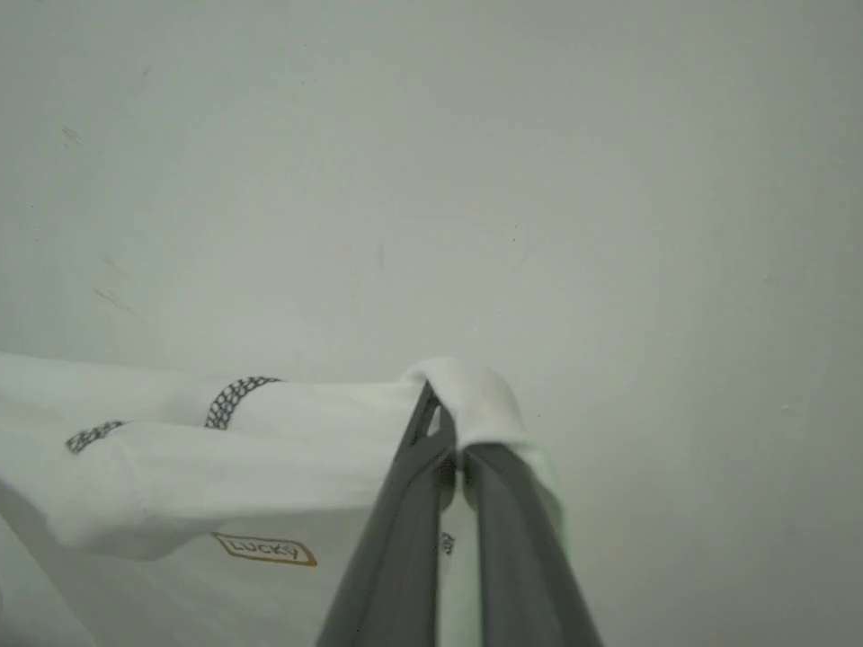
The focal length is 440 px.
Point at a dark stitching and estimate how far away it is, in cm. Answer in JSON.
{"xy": [83, 438], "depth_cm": 15.7}
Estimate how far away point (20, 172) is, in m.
0.235
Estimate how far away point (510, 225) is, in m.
0.177
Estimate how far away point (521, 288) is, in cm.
18.3
